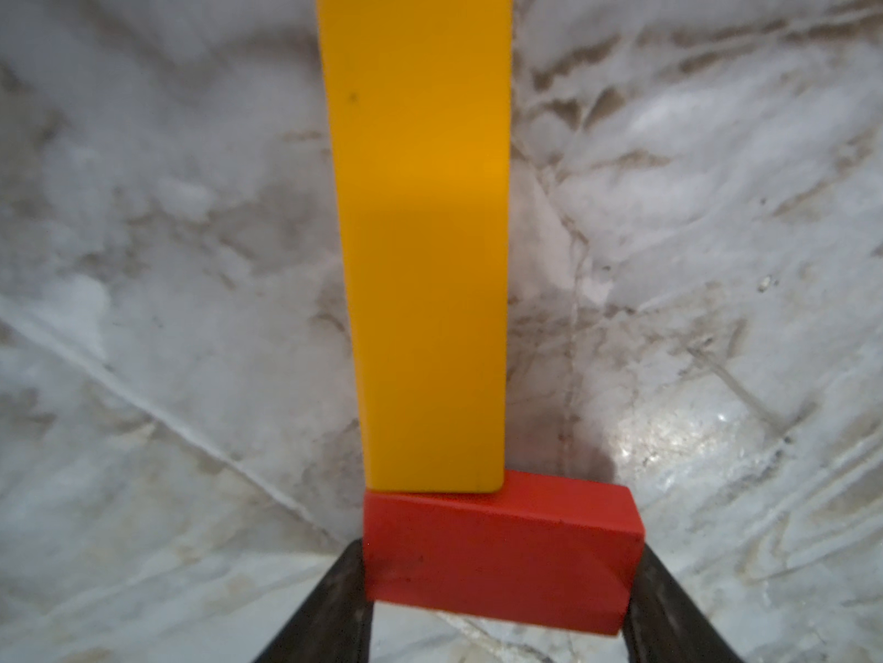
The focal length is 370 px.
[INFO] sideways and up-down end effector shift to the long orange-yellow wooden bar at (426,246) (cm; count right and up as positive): [-1.2, 7.3]
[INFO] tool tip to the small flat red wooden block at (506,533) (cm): 1.9
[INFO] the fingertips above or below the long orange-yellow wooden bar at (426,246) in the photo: below
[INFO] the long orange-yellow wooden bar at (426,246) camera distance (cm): 6.6
